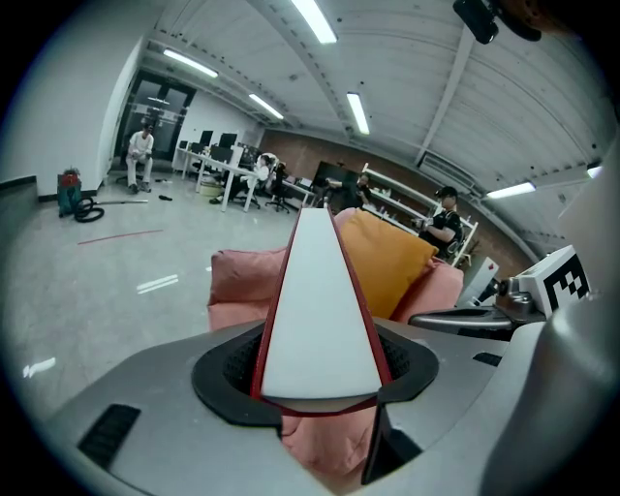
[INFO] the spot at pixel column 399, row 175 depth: 314 centimeters.
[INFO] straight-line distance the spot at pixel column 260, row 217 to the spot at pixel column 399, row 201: 307 centimeters.
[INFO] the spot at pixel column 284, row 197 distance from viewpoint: 357 centimeters.
